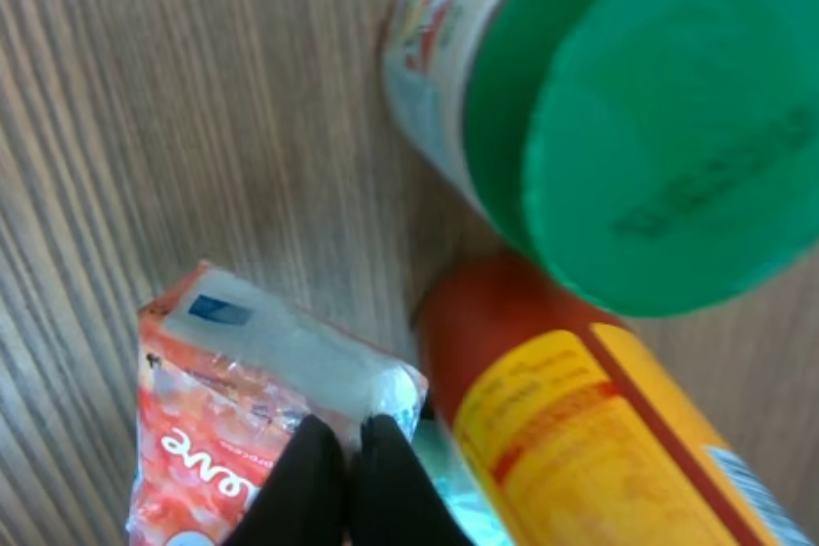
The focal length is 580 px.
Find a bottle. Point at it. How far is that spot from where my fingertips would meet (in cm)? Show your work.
Where the fingertips would meet: at (344, 445), depth ~ 9.5 cm
Bottle: at (616, 481), depth ~ 11.4 cm
Forward = object depth - fingertip depth = 11.4 - 9.5 = 1.9 cm
Right of the fingertips ~ 5.4 cm
Down from the fingertips ~ 1.4 cm
Distance = sqrt(forward**2 + right**2 + down**2) = sqrt(1.9**2 + 5.4**2 + 1.4**2) = 5.9 cm
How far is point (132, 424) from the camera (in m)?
0.194
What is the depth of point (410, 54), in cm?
12.9
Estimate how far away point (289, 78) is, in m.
0.154
